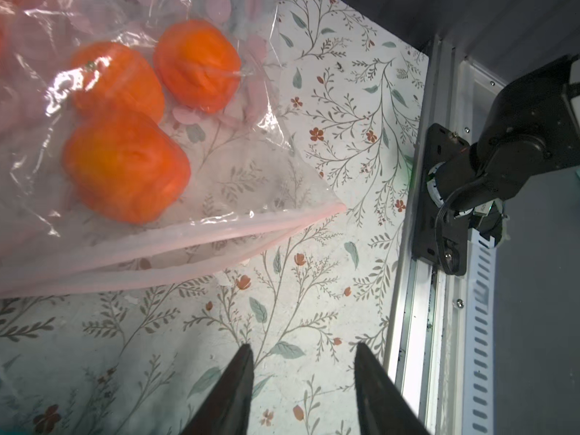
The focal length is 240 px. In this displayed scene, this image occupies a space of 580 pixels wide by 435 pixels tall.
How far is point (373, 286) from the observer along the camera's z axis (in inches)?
9.95

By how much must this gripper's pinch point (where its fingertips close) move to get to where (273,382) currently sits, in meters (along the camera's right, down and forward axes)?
(-0.018, 0.078, 0.108)

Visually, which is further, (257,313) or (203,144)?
(203,144)

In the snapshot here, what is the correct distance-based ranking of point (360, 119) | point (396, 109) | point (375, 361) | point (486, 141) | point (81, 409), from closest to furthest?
point (375, 361)
point (81, 409)
point (486, 141)
point (360, 119)
point (396, 109)

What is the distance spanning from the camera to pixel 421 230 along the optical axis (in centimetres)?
28.1

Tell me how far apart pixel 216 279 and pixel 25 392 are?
0.130 meters

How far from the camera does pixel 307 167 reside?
27.5 cm

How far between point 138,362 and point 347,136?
293 mm

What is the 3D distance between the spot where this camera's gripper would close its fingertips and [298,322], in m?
0.133

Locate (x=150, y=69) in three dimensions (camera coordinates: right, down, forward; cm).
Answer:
(-11.1, -11.1, 20.2)

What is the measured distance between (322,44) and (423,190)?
236 millimetres

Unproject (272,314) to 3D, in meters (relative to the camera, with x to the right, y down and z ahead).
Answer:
(-0.014, 0.081, 0.219)

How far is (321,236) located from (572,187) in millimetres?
494

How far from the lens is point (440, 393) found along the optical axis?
0.236m

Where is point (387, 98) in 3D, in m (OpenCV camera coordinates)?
(0.142, -0.161, 0.346)

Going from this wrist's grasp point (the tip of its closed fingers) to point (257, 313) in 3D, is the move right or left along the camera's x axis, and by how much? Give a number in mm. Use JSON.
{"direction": "left", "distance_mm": 33}

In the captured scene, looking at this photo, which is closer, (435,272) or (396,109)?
(435,272)

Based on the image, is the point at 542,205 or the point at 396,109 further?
the point at 542,205

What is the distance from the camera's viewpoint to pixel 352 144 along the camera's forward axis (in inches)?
11.94

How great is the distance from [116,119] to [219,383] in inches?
6.85

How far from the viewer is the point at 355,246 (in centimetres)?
26.1

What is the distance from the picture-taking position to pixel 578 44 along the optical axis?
0.380 meters

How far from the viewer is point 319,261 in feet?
0.804

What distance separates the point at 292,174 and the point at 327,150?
0.056m

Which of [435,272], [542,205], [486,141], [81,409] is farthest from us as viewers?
[542,205]

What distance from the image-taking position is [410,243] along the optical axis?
282 mm

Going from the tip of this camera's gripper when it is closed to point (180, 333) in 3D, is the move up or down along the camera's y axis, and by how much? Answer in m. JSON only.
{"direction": "down", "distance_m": 0.035}
